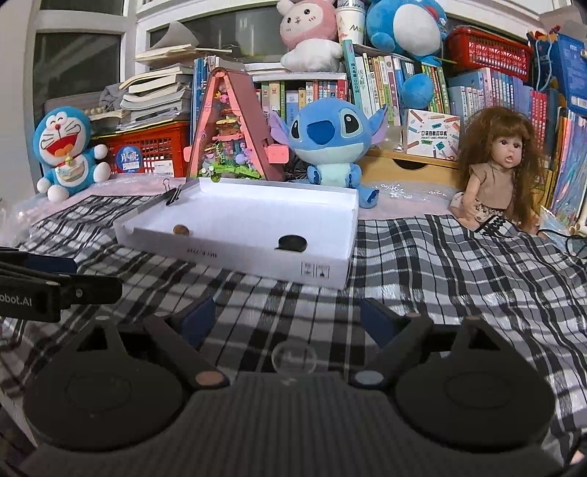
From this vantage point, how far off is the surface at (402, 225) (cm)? 35.5cm
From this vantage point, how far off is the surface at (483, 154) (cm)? 38.3cm
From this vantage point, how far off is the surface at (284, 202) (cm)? 45.0cm
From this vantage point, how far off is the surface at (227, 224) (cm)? 37.6cm
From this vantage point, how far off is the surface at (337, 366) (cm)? 17.7cm
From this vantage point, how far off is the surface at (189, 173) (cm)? 51.0cm
